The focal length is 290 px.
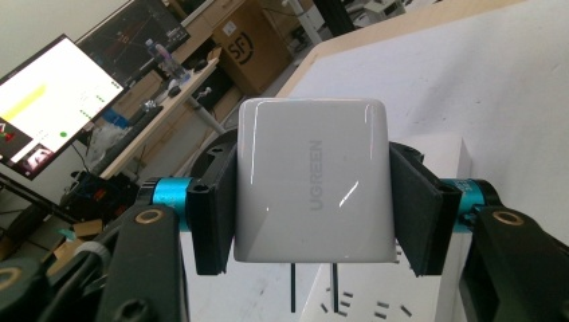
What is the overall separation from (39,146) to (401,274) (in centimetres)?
166.8

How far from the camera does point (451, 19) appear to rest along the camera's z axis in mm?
408

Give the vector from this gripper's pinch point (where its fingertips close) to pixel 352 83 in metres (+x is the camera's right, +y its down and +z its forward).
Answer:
(0.093, -0.120, 0.333)

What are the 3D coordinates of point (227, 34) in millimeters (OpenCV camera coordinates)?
(-477, -1053, 2412)

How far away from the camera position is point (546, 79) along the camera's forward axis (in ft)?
0.83

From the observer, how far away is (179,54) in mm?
2424

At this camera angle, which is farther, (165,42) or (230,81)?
(230,81)

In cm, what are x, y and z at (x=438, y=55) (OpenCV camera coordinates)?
(19.4, -13.3, 36.7)

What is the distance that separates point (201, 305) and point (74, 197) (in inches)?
101.46

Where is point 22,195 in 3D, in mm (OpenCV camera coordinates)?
(-2014, 264, 2216)

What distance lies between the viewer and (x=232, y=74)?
2.65 meters

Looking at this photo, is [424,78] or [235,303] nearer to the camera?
[235,303]

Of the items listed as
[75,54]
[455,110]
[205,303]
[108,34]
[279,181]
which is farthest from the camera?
[108,34]

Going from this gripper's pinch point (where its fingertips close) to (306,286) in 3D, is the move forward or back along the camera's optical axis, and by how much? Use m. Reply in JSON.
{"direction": "forward", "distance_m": 0.145}

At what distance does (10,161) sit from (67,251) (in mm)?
1015

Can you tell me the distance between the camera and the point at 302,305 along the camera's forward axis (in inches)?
9.75

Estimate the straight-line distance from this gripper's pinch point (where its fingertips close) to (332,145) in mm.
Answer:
34

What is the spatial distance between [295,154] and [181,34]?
6.248 ft

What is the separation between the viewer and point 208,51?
2.56 m

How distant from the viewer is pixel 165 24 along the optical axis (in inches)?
65.42

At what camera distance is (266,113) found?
0.266 feet

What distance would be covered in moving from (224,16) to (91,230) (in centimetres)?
203.6

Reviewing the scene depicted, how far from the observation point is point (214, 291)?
321 mm

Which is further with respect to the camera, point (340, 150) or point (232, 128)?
point (232, 128)

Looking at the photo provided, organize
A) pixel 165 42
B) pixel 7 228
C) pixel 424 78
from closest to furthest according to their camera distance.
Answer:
1. pixel 424 78
2. pixel 165 42
3. pixel 7 228

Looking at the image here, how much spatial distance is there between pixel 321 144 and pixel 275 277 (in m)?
0.24

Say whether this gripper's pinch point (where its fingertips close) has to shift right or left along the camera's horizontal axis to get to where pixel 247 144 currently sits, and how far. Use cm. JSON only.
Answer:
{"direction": "left", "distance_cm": 2.0}
